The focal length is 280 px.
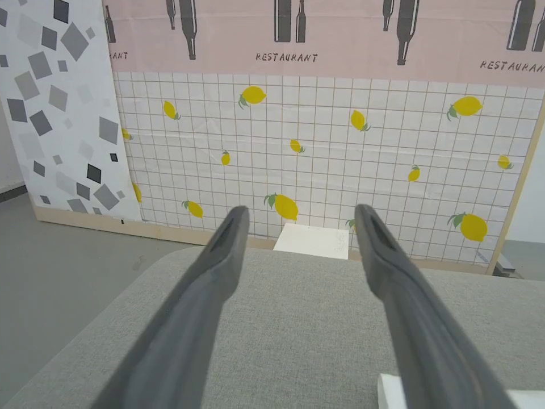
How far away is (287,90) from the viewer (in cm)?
80.0

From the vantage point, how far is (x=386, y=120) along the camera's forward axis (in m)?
0.767

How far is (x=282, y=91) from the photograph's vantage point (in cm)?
80.5

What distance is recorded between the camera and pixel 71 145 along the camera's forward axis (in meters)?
1.064

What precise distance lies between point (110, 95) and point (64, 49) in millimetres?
201

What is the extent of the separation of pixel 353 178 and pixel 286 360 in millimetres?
676

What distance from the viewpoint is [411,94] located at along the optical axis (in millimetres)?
724

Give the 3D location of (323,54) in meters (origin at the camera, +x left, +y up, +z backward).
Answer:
(-0.138, 0.412, -0.739)

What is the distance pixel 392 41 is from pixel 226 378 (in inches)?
31.66

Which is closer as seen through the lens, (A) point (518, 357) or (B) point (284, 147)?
(A) point (518, 357)

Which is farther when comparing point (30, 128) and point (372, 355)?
point (30, 128)

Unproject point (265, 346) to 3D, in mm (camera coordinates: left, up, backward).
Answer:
(7, -143, -287)

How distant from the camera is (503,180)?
0.745m

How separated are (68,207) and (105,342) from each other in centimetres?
115.5

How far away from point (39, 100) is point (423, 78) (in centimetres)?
128.0

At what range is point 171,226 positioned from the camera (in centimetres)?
112.0

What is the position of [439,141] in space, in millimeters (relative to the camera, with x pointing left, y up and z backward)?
(-470, 179, -751)

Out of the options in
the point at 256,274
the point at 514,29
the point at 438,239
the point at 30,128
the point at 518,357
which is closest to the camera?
the point at 518,357

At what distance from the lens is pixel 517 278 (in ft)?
2.900

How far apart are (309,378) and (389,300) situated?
0.200 meters

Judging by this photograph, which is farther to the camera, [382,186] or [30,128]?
[30,128]

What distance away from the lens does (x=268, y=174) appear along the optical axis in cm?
92.3

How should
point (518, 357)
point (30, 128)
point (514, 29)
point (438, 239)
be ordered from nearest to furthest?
point (518, 357) → point (514, 29) → point (438, 239) → point (30, 128)
